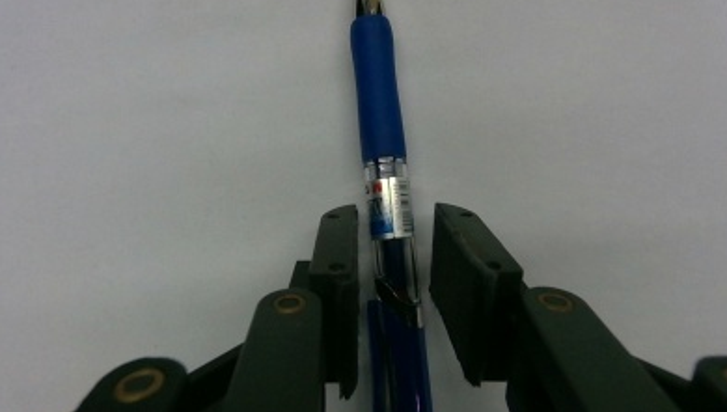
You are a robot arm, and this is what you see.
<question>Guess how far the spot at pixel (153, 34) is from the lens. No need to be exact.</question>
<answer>Approx. 0.12 m</answer>
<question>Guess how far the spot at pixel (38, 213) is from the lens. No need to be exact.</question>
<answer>Approx. 0.11 m</answer>
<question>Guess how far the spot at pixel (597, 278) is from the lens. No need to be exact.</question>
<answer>Approx. 0.11 m</answer>
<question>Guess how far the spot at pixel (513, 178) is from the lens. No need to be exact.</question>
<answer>Approx. 0.11 m</answer>
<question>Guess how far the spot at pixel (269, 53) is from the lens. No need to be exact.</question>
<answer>Approx. 0.12 m</answer>
